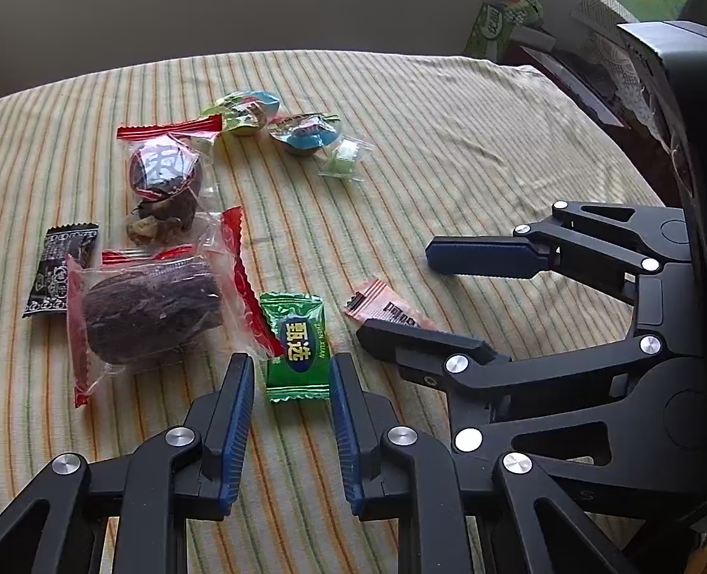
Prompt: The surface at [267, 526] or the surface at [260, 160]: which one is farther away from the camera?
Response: surface at [260, 160]

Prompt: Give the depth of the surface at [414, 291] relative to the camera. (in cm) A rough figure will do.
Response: 17

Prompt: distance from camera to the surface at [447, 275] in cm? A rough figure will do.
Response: 18

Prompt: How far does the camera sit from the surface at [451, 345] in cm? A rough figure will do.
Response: 12

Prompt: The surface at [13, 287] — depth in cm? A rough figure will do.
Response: 12

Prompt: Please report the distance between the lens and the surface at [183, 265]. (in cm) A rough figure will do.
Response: 11

